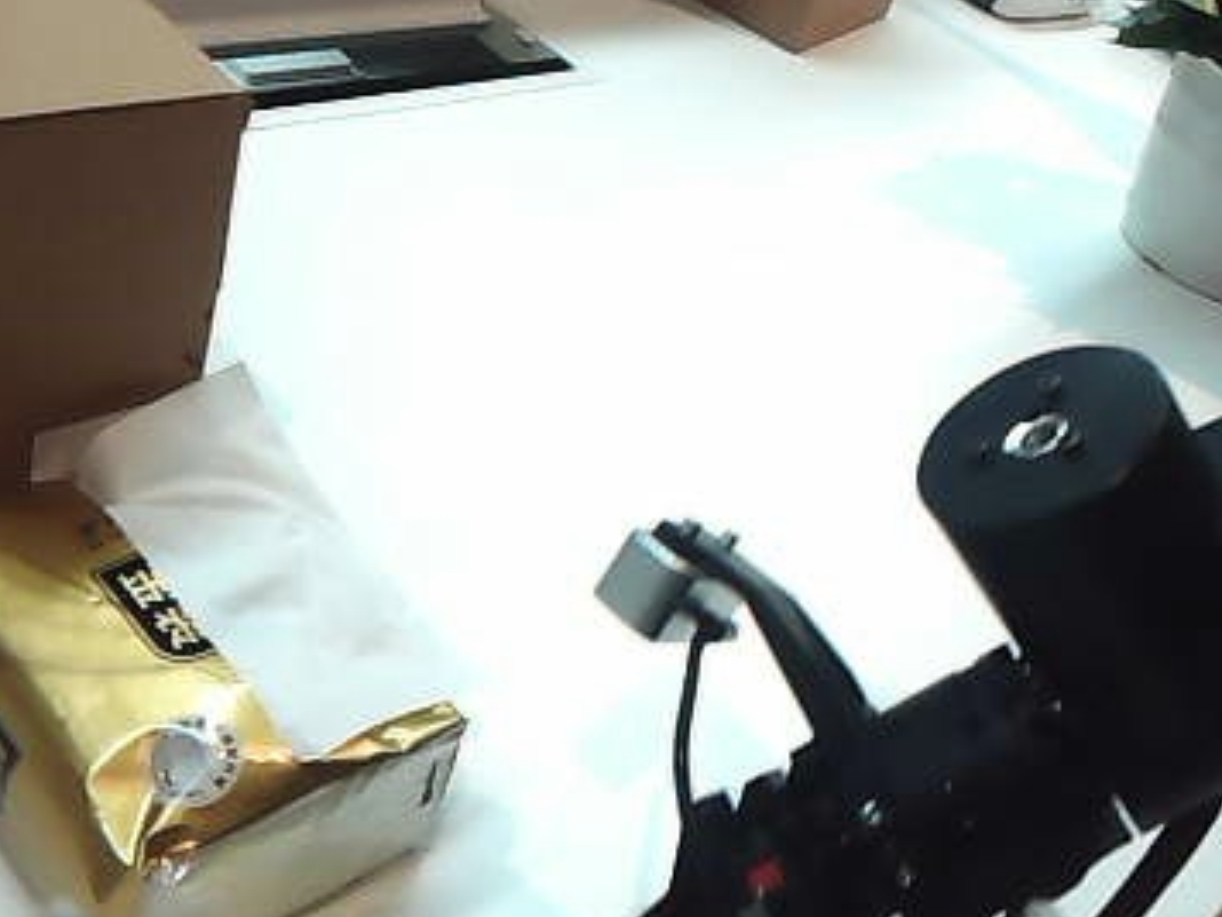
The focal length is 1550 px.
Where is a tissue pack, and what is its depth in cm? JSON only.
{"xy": [121, 764], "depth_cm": 38.1}
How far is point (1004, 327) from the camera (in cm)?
85.8
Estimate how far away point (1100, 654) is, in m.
0.35
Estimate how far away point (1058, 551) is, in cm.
34.0
